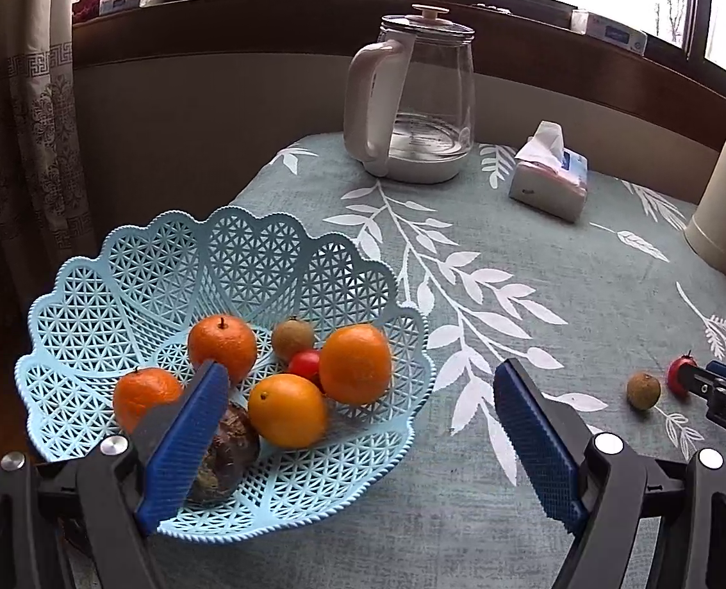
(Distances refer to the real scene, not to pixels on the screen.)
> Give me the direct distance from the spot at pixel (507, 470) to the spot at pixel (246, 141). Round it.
roughly 70 centimeters
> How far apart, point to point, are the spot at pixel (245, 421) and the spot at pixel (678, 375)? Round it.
It comes to 31 centimeters.
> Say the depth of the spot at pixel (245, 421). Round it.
Approximately 18 centimeters.
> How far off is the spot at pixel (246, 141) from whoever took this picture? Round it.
Roughly 69 centimeters.
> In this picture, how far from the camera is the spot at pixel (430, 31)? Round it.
34 centimeters or so.
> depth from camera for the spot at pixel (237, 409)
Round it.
About 18 centimeters.
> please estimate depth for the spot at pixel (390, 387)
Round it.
The camera is 20 centimeters from the spot at pixel (390, 387).
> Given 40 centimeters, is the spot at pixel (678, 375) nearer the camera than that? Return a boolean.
True
